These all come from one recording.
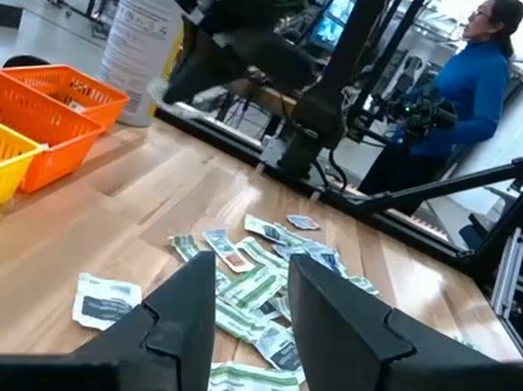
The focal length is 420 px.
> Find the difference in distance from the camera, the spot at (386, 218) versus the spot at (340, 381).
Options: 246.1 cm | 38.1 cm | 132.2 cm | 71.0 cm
71.0 cm
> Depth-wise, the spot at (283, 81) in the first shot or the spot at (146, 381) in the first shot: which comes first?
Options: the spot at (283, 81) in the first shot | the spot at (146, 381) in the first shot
the spot at (146, 381) in the first shot
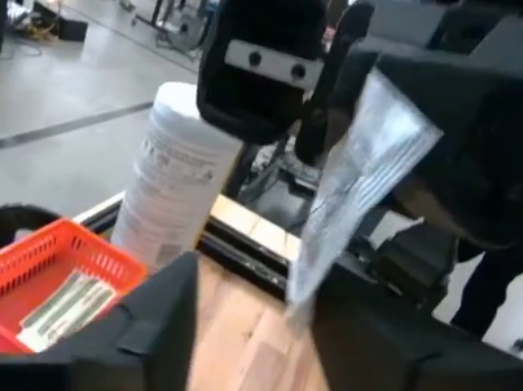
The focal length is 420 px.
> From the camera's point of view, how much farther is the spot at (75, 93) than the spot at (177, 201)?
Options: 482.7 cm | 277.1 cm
277.1 cm
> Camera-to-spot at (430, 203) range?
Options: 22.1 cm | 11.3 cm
11.3 cm
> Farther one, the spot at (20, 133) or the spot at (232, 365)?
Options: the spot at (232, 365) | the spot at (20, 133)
the spot at (20, 133)
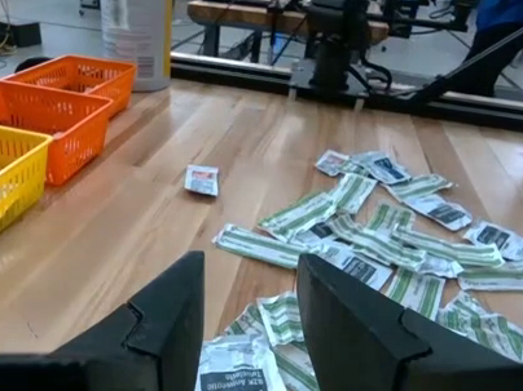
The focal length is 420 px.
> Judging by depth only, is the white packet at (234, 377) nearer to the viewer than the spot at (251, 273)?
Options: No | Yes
Yes
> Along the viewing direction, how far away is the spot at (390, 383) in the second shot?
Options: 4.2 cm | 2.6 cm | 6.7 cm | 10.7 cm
6.7 cm
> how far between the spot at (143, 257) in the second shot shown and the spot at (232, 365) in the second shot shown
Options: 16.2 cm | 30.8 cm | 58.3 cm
16.2 cm
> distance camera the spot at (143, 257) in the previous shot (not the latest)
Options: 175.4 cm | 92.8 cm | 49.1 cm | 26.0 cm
49.1 cm
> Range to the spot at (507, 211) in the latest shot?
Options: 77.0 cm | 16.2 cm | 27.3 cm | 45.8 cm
45.8 cm
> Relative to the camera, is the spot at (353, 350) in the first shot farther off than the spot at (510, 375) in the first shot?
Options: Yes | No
Yes
